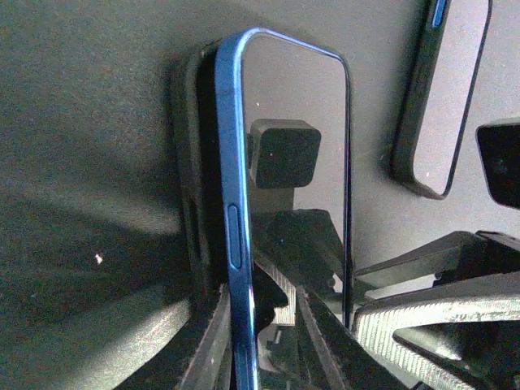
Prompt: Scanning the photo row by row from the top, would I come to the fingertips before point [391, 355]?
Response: Yes

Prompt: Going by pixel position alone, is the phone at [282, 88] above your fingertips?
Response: Yes

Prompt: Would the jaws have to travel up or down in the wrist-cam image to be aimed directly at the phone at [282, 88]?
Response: Up

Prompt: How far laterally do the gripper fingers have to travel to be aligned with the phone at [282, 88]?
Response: Right by 6 mm

